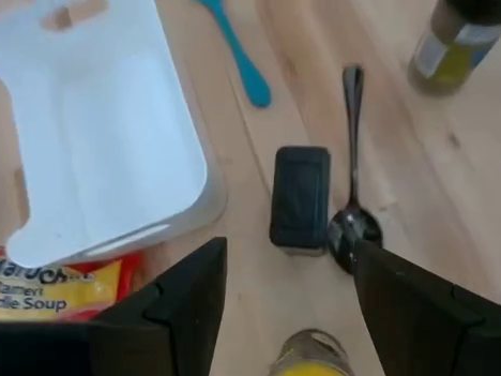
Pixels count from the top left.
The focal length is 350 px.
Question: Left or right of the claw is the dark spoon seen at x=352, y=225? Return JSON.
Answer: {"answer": "right"}

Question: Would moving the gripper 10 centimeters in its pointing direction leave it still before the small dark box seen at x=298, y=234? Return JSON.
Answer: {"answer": false}

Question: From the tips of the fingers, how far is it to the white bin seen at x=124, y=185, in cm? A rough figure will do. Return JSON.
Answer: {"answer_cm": 23}

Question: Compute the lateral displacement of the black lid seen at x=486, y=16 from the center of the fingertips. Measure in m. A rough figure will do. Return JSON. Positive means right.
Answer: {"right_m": 0.11}

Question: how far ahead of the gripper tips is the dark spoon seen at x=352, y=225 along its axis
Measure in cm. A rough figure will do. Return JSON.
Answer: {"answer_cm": 13}

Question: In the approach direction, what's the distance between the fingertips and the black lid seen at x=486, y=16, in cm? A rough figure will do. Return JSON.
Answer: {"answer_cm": 12}

